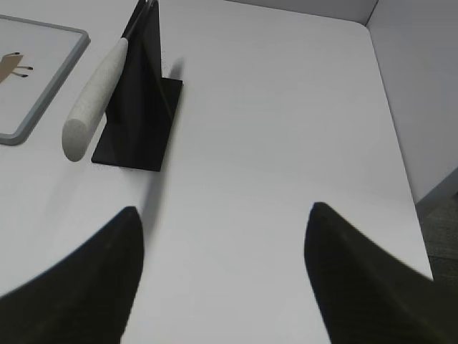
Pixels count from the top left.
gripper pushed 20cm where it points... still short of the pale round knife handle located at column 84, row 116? no
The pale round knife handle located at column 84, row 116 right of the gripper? no
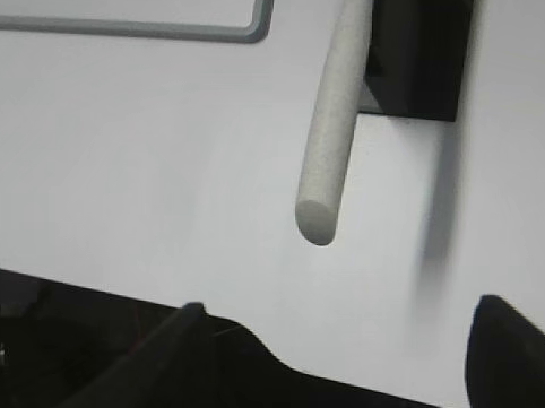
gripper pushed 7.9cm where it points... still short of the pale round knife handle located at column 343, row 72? yes
